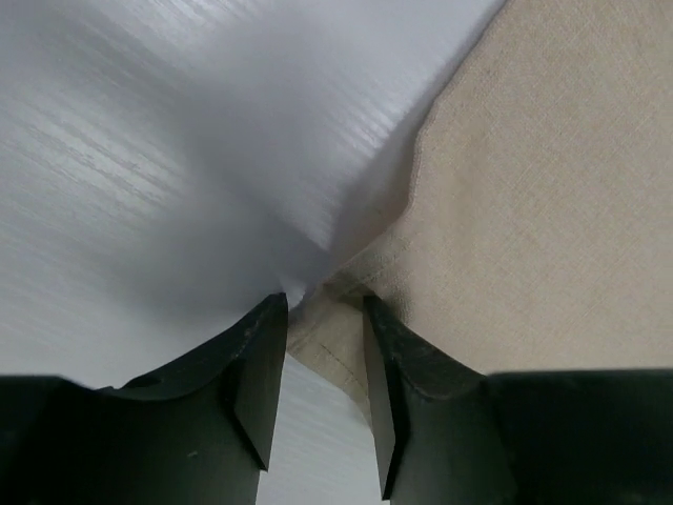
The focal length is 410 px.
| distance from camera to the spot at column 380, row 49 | 120 millimetres |
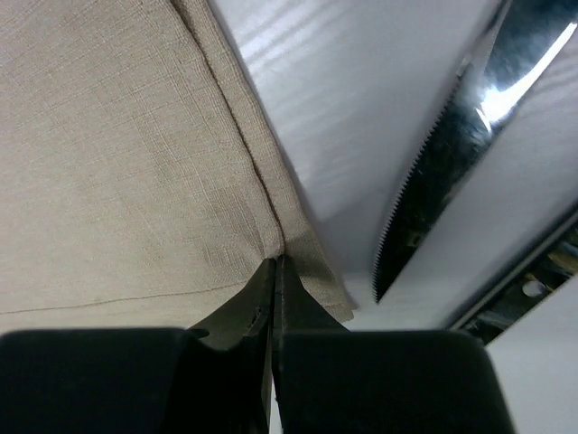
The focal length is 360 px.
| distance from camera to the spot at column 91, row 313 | 221 millimetres |
